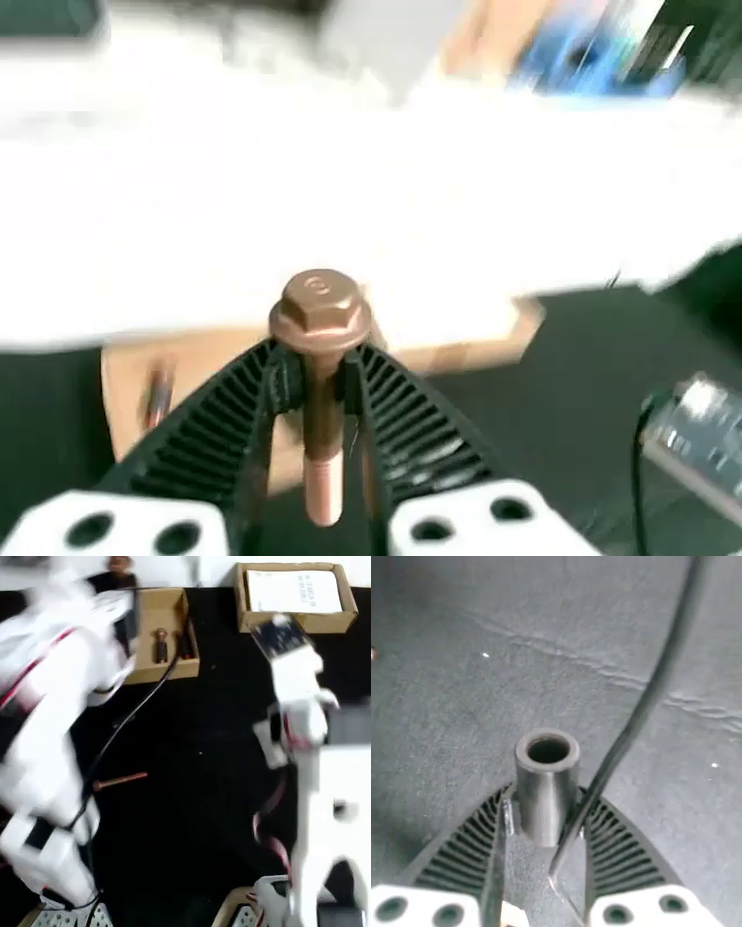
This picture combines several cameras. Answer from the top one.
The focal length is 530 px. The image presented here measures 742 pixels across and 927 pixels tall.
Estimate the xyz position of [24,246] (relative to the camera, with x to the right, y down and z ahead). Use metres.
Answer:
(-0.308, -0.023, 0.487)

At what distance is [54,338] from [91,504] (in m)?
0.569

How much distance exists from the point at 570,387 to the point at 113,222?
1.968 feet

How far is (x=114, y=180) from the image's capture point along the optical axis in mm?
479

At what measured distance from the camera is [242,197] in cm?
53.6

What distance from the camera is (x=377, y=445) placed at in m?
0.092

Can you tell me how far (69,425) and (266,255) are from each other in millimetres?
252

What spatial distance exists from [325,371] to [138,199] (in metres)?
0.436

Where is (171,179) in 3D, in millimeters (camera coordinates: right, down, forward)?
(-178, -86, 497)

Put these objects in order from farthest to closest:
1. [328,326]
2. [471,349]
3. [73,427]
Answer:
[471,349] → [73,427] → [328,326]

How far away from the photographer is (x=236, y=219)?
1.805 ft

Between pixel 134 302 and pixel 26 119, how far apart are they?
0.213 metres

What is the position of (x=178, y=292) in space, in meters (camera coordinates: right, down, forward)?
(-0.200, 0.023, 0.583)

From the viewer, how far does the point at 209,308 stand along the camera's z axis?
0.612m

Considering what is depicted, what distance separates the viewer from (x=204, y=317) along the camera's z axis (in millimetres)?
617

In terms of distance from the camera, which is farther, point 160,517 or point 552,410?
point 552,410

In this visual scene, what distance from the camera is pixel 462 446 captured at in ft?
0.302

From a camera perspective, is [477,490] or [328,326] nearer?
[477,490]

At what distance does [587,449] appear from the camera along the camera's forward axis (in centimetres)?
64.2

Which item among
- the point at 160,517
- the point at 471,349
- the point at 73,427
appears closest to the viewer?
the point at 160,517

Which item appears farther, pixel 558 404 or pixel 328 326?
pixel 558 404

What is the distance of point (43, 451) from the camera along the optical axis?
474 millimetres

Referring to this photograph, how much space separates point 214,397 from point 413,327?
57.0 cm
